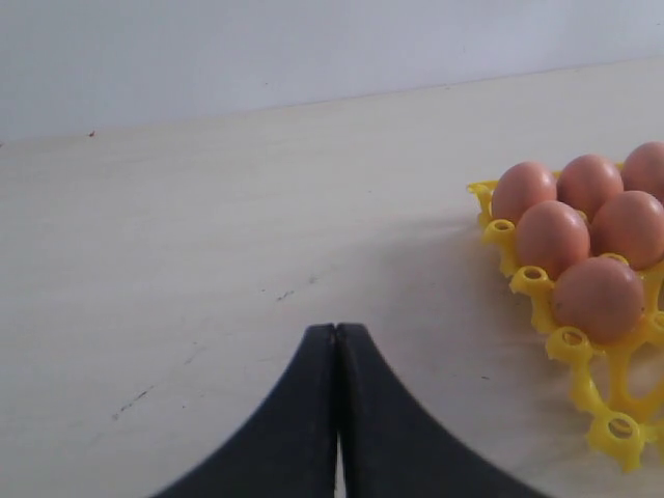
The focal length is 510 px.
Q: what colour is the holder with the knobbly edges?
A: it's yellow.
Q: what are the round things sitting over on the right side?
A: eggs, or egg-shaped objects
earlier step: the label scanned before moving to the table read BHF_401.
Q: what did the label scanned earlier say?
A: the label read BHF_401.
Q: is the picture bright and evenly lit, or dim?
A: a bit dim
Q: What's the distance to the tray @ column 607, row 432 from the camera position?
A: Approx. 9.1 inches
